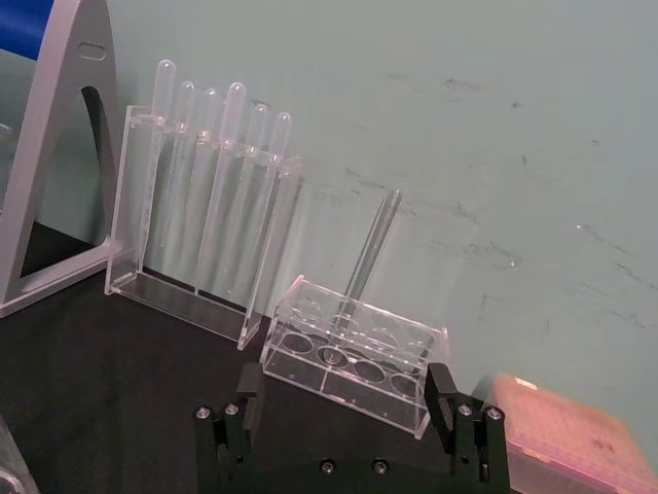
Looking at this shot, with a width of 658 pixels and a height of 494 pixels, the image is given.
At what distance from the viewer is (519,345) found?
1.294ft

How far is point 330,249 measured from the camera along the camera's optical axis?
413mm

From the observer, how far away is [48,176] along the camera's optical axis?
1.552 ft

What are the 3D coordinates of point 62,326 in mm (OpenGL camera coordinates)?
(-225, -68, -341)

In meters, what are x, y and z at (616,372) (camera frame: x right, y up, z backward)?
(0.274, -0.118, -0.380)

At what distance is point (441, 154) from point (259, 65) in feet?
0.615

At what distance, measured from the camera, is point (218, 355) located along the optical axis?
14.38 inches

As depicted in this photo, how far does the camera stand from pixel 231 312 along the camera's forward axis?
0.428 m

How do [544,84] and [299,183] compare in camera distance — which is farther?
[299,183]

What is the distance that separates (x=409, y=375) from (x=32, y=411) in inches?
12.23

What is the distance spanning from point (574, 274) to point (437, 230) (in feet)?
0.418

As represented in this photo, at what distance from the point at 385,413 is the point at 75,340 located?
270 mm

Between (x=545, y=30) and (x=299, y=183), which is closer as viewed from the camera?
(x=545, y=30)

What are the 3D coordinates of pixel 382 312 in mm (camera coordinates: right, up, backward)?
(57, -66, -409)

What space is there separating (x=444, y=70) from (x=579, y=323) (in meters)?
0.262

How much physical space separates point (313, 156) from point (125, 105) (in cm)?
20.9

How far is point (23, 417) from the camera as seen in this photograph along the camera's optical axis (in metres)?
0.261

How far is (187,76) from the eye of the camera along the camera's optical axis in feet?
1.300

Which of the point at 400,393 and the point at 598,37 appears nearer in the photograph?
the point at 598,37

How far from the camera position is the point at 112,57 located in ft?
1.136

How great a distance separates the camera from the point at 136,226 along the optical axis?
1.329 ft
